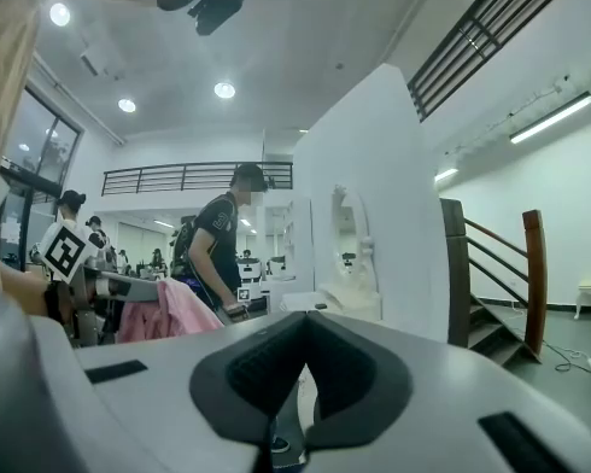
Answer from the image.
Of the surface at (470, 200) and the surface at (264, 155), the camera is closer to the surface at (470, 200).
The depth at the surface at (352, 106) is 1.07 m.
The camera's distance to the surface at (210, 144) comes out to 5.33 m.
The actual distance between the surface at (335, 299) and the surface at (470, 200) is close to 3.27 m.
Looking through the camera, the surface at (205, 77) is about 3.79 m away.
